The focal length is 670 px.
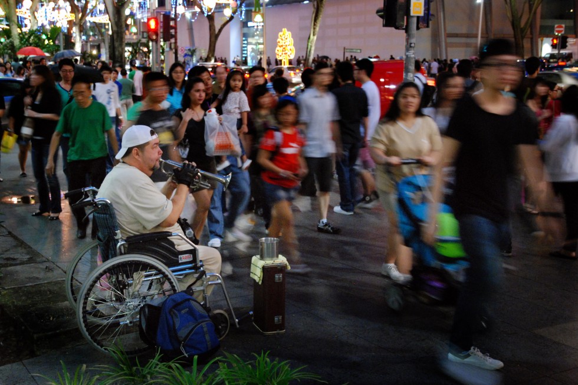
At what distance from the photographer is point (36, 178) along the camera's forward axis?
848 cm

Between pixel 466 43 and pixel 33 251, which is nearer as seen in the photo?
pixel 33 251

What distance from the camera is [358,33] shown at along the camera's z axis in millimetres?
48719

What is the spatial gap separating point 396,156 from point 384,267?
38.8 inches

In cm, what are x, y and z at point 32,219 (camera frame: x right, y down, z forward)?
(-323, 35, 848)

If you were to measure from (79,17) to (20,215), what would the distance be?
3703cm

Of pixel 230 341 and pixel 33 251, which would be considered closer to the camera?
pixel 230 341

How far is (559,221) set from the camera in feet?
25.1

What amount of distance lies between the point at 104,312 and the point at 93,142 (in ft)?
10.8

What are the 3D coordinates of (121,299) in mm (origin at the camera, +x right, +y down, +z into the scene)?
(-1136, 725, 4559)

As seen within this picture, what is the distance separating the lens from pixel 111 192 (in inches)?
178

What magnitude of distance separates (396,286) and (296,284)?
1126 millimetres

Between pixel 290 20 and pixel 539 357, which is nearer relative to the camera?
pixel 539 357

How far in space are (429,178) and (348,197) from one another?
400 centimetres

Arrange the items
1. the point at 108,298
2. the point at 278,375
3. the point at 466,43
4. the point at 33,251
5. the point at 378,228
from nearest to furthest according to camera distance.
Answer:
the point at 278,375 < the point at 108,298 < the point at 33,251 < the point at 378,228 < the point at 466,43

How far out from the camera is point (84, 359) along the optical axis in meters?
4.39

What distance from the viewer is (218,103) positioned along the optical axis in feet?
27.5

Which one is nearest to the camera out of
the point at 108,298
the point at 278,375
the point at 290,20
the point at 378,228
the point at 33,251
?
the point at 278,375

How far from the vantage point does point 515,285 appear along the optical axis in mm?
6074

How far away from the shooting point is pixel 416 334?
4.83m

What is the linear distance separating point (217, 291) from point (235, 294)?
0.60 feet

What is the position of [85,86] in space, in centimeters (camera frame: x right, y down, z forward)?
(-220, -115, 729)

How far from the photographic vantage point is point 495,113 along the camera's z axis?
3.82 meters
